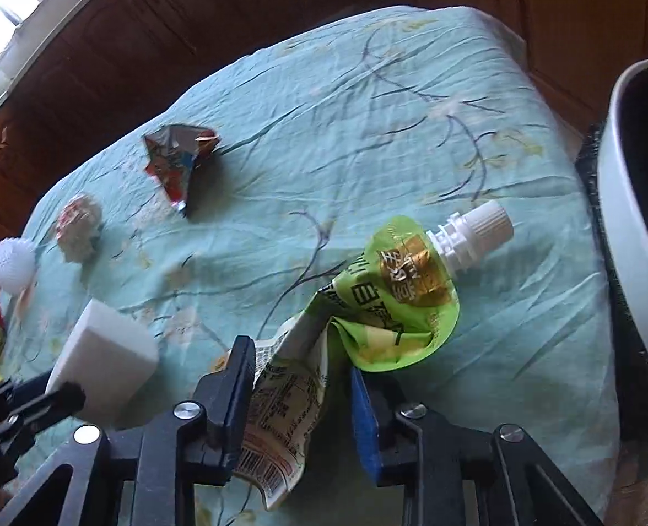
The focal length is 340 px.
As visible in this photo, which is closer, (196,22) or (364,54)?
(364,54)

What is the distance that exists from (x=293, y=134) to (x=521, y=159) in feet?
0.501

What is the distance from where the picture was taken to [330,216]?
182mm

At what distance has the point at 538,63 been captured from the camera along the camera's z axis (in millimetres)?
543

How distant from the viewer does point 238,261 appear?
19.5cm

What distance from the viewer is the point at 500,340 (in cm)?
12.0

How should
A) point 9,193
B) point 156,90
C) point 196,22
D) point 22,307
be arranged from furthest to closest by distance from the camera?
point 156,90 → point 196,22 → point 9,193 → point 22,307

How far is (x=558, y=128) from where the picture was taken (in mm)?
150

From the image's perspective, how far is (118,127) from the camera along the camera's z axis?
48.43 inches

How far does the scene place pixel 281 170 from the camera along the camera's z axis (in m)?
0.217

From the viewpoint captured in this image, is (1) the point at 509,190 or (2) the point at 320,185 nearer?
(1) the point at 509,190

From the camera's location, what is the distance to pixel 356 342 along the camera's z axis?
0.105 metres

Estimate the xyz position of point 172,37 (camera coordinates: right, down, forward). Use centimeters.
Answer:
(-58.7, -91.4, 104.5)

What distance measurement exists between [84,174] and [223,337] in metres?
0.428

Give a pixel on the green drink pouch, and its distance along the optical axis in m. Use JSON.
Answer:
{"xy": [391, 305], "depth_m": 0.105}

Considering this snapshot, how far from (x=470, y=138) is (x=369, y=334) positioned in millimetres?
126

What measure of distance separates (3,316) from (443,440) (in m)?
0.632

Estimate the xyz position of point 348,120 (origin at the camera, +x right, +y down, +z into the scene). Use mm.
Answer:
(18, -95, 212)
